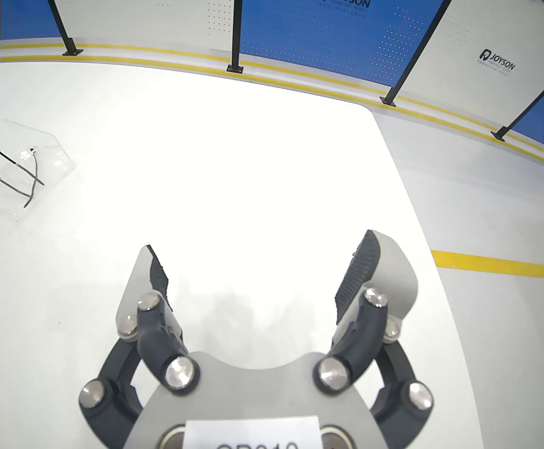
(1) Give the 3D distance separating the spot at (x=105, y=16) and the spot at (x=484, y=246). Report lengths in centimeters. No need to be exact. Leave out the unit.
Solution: 278
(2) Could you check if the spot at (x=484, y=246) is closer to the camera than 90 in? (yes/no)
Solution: yes
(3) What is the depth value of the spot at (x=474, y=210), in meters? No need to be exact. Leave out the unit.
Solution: 1.30
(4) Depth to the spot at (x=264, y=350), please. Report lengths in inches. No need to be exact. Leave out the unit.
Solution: 7
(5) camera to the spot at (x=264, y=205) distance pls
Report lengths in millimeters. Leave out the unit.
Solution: 252
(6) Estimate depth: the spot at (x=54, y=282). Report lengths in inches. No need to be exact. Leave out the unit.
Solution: 7
